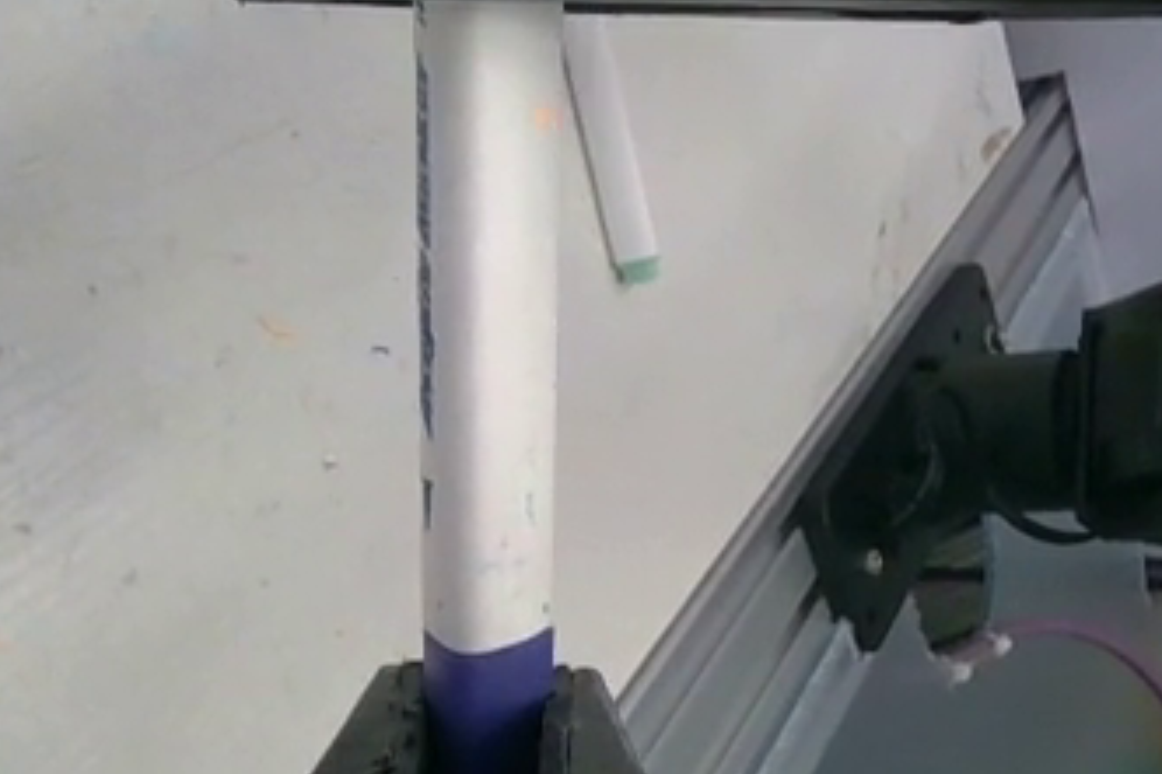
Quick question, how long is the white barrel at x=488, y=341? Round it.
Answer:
0.06 metres
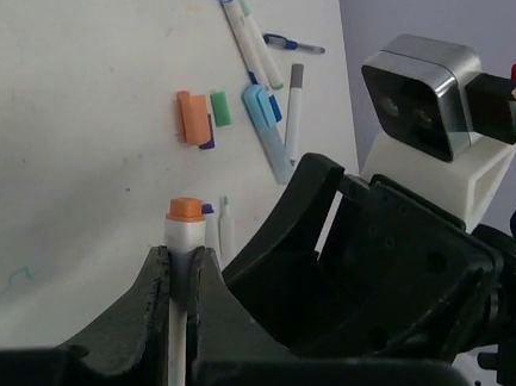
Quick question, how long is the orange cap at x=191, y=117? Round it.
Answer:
0.04 metres
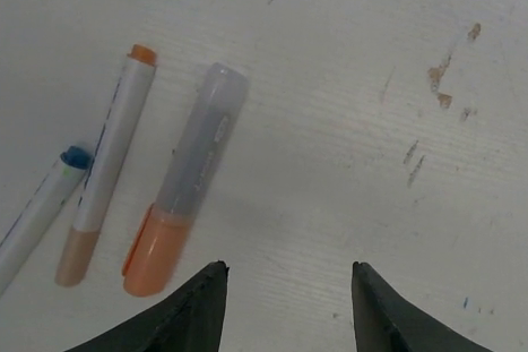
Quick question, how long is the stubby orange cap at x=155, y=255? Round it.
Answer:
0.04 metres
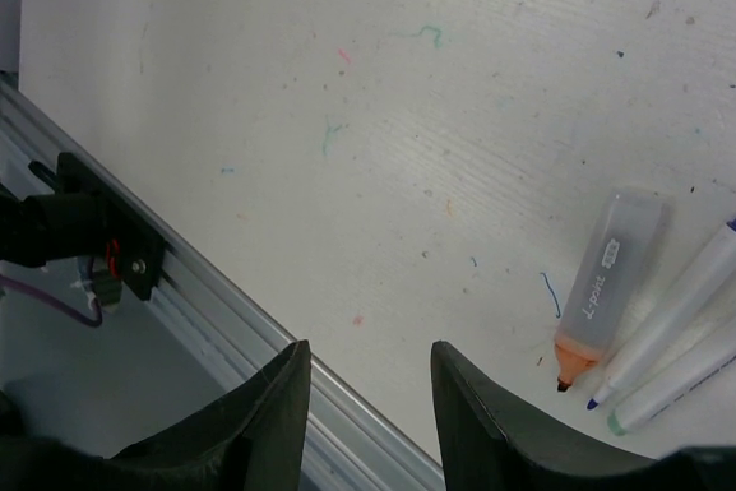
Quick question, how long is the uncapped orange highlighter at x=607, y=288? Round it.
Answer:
0.10 metres
